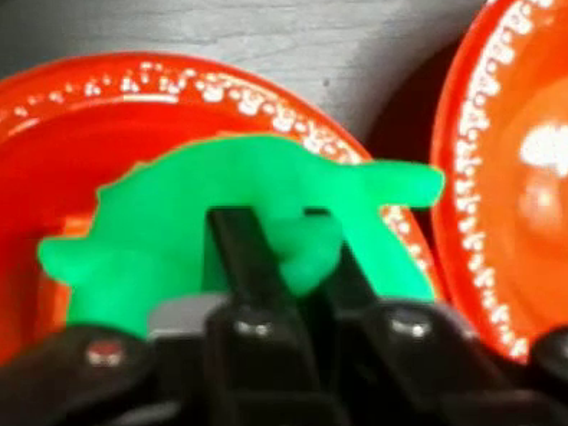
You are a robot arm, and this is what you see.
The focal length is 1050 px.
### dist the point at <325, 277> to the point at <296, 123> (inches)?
6 inches

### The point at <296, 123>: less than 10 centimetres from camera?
nope

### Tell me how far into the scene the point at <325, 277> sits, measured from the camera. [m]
0.15 metres

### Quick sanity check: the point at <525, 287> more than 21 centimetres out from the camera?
yep

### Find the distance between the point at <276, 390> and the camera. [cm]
11 centimetres

